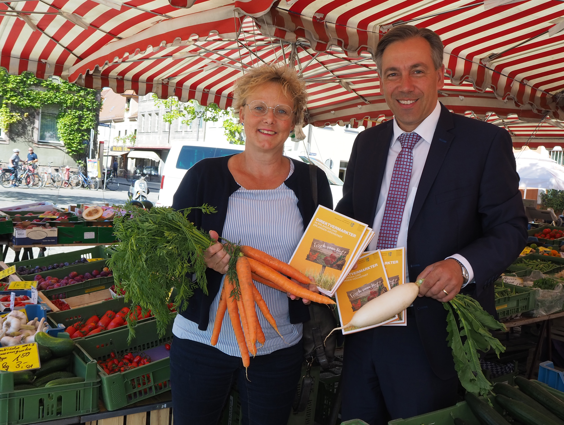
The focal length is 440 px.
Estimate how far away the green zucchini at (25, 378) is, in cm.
223.0
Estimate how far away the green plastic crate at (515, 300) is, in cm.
356.1
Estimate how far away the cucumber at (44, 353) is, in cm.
242.0
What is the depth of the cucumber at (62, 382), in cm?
222.7
